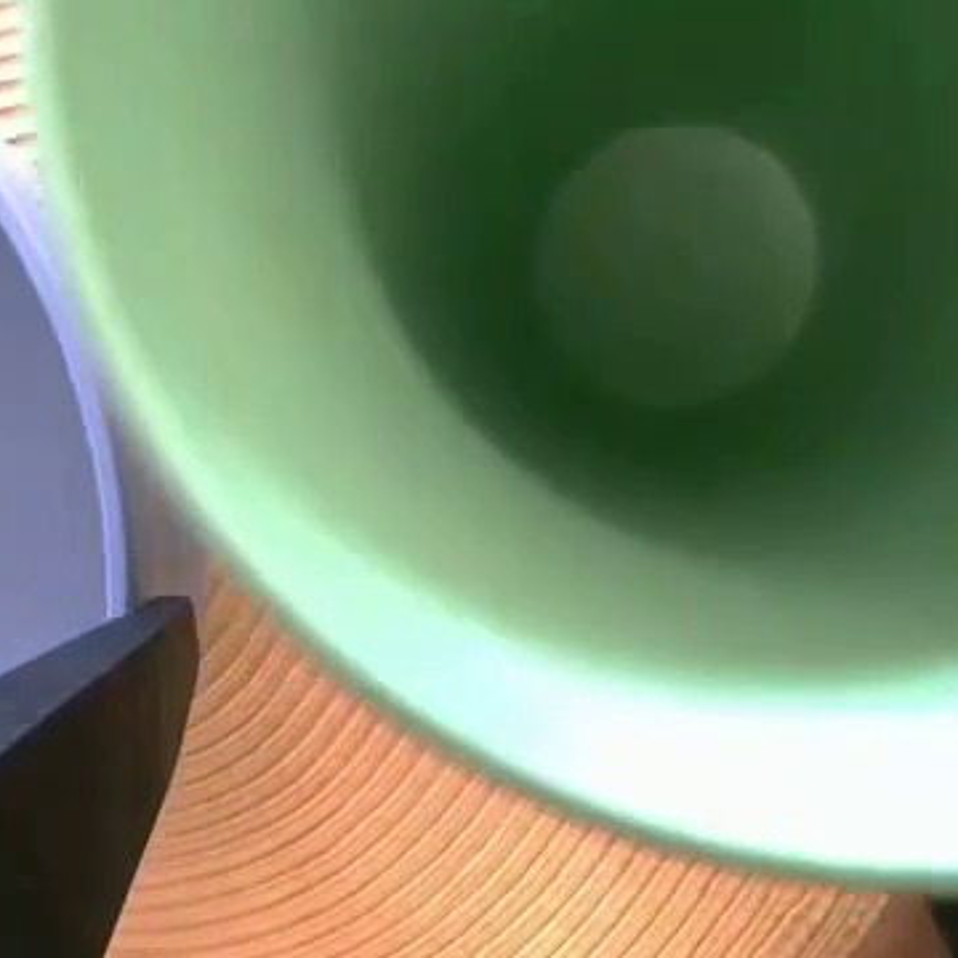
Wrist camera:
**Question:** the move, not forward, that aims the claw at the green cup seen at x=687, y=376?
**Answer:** Right 1.3 in and up 0.8 in.

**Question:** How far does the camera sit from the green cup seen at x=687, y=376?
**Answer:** About 6.1 in.

